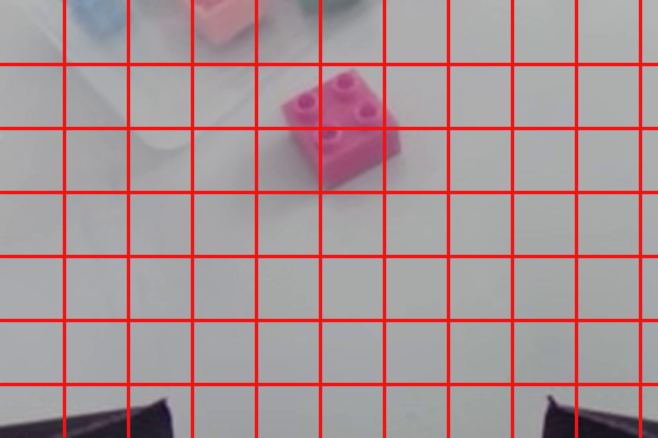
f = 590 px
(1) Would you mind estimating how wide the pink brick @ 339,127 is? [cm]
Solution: 3.4 centimetres
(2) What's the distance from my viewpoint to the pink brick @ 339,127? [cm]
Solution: 20.0 centimetres
